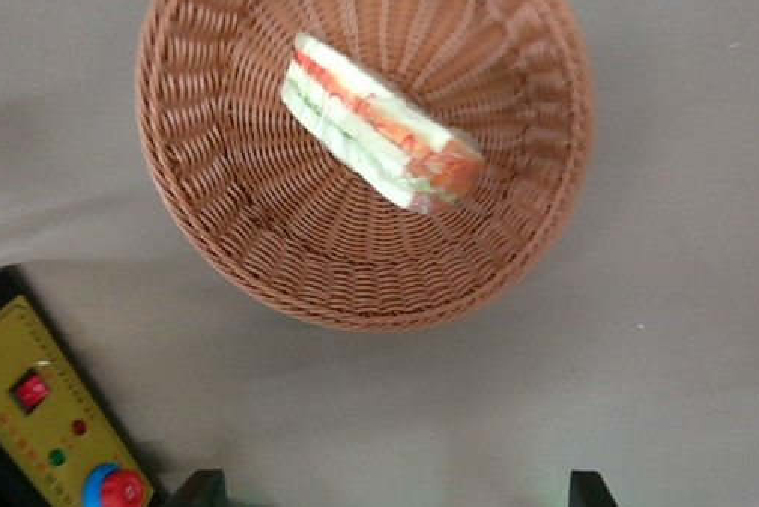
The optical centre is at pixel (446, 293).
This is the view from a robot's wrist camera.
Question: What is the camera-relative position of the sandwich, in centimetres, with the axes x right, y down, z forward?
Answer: (-3.8, -9.6, 33.1)

